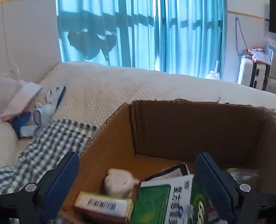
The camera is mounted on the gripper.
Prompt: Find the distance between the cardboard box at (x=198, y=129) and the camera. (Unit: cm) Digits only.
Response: 28.7

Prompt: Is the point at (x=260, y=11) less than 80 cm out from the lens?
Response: No.

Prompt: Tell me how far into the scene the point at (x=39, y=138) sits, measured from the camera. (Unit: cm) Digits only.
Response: 37.9

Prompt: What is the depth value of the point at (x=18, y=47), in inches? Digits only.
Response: 23.5

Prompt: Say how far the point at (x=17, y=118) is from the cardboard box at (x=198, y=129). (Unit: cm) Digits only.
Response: 55.4

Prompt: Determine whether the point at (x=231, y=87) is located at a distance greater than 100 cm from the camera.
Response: No.

